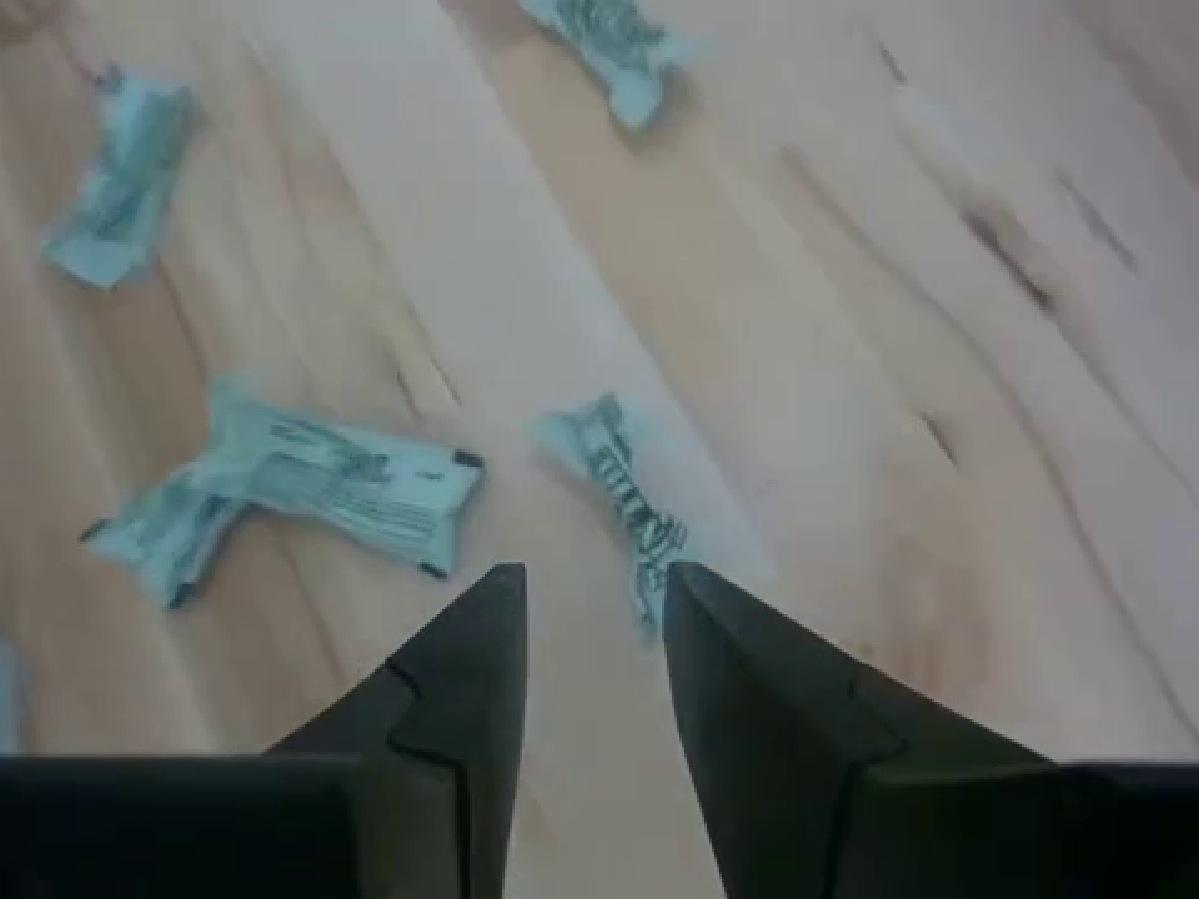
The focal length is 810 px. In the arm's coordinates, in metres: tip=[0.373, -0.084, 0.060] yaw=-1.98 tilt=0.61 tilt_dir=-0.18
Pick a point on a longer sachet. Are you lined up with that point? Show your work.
Longer sachet: pixel (281, 488)
Where the gripper would land if it went straight down: (620, 614)
Offset right in the image ≈ -0.072 m
Offset up in the image ≈ 0.027 m
Image right, in the arm's axes = (cos(yaw), sin(yaw)) = (cos(-1.98), sin(-1.98)) = (-0.398, -0.917)
Image up, in the arm's axes = (-sin(yaw), cos(yaw)) = (0.917, -0.398)
Move = offset right · image right + offset up · image up = -0.072 · (-0.398, -0.917) + 0.027 · (0.917, -0.398) = (0.053, 0.055) m
New position = tip + move = (0.373, -0.084) + (0.053, 0.055) = (0.426, -0.029) m
Length of the move = √(0.053² + 0.055²) = 0.076 m
Lined up (within 0.02 m)? 0.076 ≥ 0.02, so no
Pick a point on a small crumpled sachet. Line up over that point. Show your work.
Small crumpled sachet: pixel (620, 475)
Where the gripper would land if it went straight down: (620, 614)
Offset right in the image ≈ 0.002 m
Offset up in the image ≈ 0.026 m
Image right, in the arm's axes = (cos(yaw), sin(yaw)) = (cos(-1.98), sin(-1.98)) = (-0.398, -0.917)
Image up, in the arm's axes = (-sin(yaw), cos(yaw)) = (0.917, -0.398)
Move = offset right · image right + offset up · image up = 0.002 · (-0.398, -0.917) + 0.026 · (0.917, -0.398) = (0.023, -0.012) m
New position = tip + move = (0.373, -0.084) + (0.023, -0.012) = (0.396, -0.096) m
Length of the move = √(0.023² + (-0.012)²) = 0.026 m
Lined up already (within 0.02 m)? 0.026 ≥ 0.02, so no
